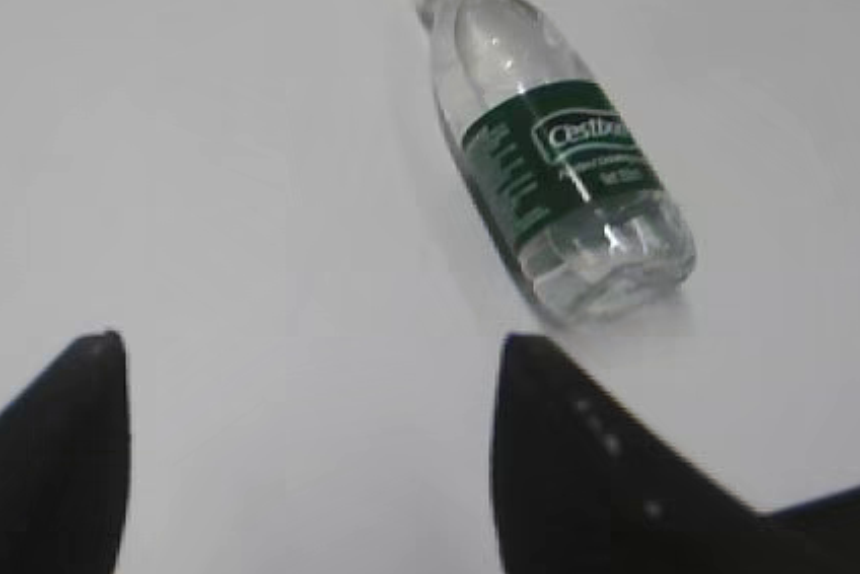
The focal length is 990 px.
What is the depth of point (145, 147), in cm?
42.4
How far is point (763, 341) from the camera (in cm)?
37.5
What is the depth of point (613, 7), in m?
0.47
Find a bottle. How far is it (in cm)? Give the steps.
Pixel: (577, 203)
Opposite edges: (466, 170), (599, 88)
Size in the image = sqrt((599 - 466)^2 + (170 - 88)^2) = 156 px
Actual size: about 5.8 cm
Distance from the camera = focal length * actual size / size in the image = 990 * 5.8 / 156 = 36.8 cm
